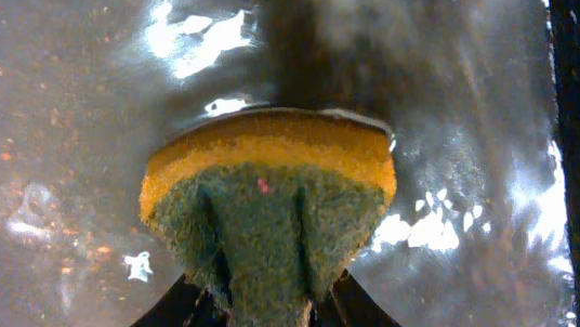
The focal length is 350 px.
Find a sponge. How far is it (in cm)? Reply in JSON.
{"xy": [267, 187], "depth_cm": 6.4}
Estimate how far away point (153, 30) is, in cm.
7.9
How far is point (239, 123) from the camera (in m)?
0.074
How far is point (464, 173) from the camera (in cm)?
8.5
